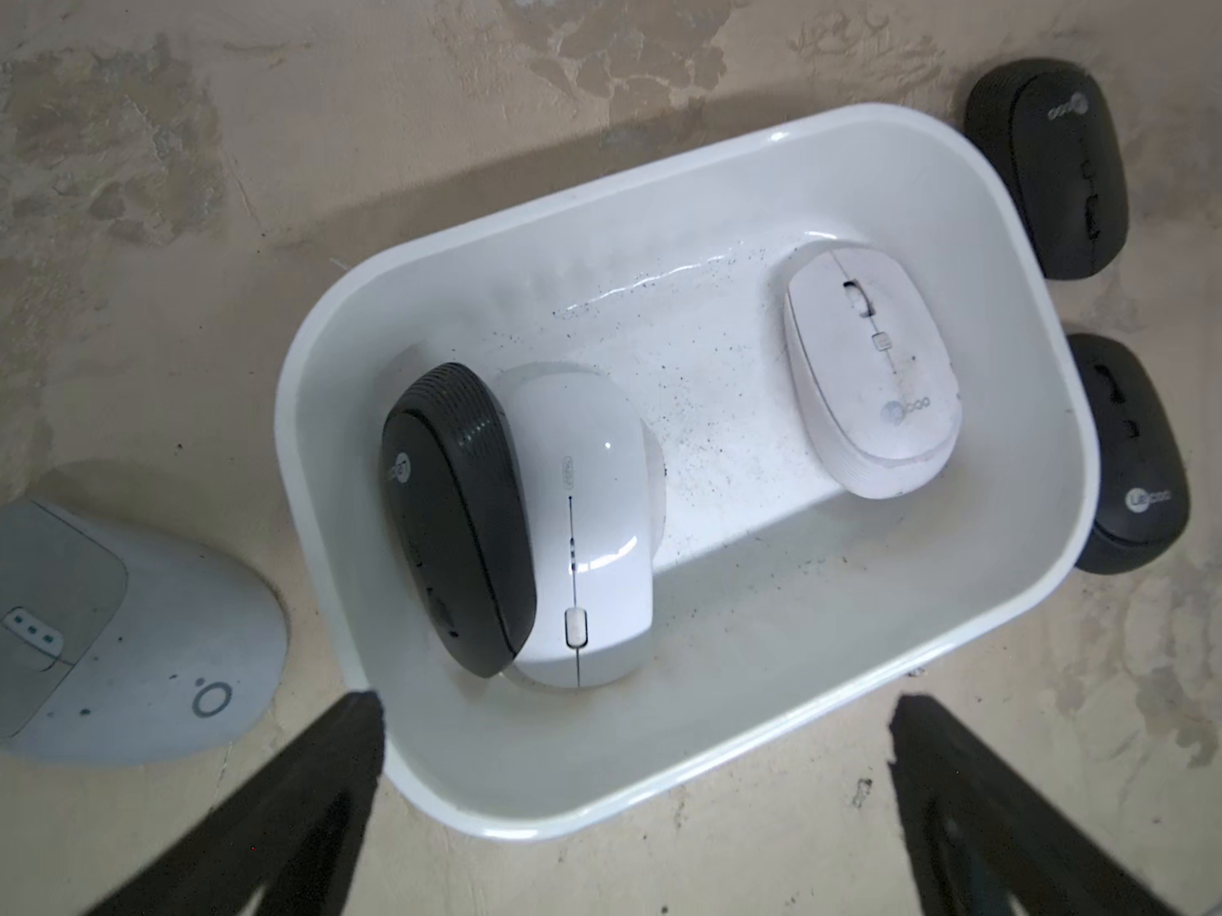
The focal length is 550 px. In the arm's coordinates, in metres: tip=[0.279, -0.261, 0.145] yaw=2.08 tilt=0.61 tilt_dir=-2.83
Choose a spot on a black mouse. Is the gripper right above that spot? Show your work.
Black mouse: pixel (1039, 120)
Going straight down, the gripper lands at: (605, 605)
Offset right in the image: about 0.187 m
Offset up in the image: about 0.184 m
Image right, in the arm's axes = (cos(yaw), sin(yaw)) = (cos(2.08), sin(2.08)) = (-0.487, 0.873)
Image up, in the arm's axes = (-sin(yaw), cos(yaw)) = (-0.873, -0.487)
Move = offset right * image right + offset up * image up = 0.187 * (-0.487, 0.873) + 0.184 * (-0.873, -0.487) = (-0.252, 0.074) m
Target = tip + move = (0.279, -0.261) + (-0.252, 0.074) = (0.027, -0.187) m
Length of the move = sqrt((-0.252)^2 + 0.074^2) = 0.263 m
Lined up (within 0.02 m)? 0.263 >= 0.02, so no
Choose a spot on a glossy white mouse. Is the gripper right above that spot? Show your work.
Glossy white mouse: pixel (869, 356)
Going straight down, the gripper lands at: (605, 605)
Offset right in the image: about 0.102 m
Offset up in the image: about 0.085 m
Image right, in the arm's axes = (cos(yaw), sin(yaw)) = (cos(2.08), sin(2.08)) = (-0.487, 0.873)
Image up, in the arm's axes = (-sin(yaw), cos(yaw)) = (-0.873, -0.487)
Move = offset right * image right + offset up * image up = 0.102 * (-0.487, 0.873) + 0.085 * (-0.873, -0.487) = (-0.124, 0.048) m
Target = tip + move = (0.279, -0.261) + (-0.124, 0.048) = (0.155, -0.213) m
Length of the move = sqrt((-0.124)^2 + 0.048^2) = 0.133 m
Lined up (within 0.02 m)? 0.133 >= 0.02, so no
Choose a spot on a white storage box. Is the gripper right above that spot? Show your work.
White storage box: pixel (813, 589)
Going straight down, the gripper lands at: (605, 605)
Offset right in the image: about 0.088 m
Offset up in the image: about -0.002 m
Image right, in the arm's axes = (cos(yaw), sin(yaw)) = (cos(2.08), sin(2.08)) = (-0.487, 0.873)
Image up, in the arm's axes = (-sin(yaw), cos(yaw)) = (-0.873, -0.487)
Move = offset right * image right + offset up * image up = 0.088 * (-0.487, 0.873) + (-0.002) * (-0.873, -0.487) = (-0.041, 0.078) m
Target = tip + move = (0.279, -0.261) + (-0.041, 0.078) = (0.238, -0.183) m
Length of the move = sqrt((-0.041)^2 + 0.078^2) = 0.088 m
Lined up (within 0.02 m)? 0.088 >= 0.02, so no
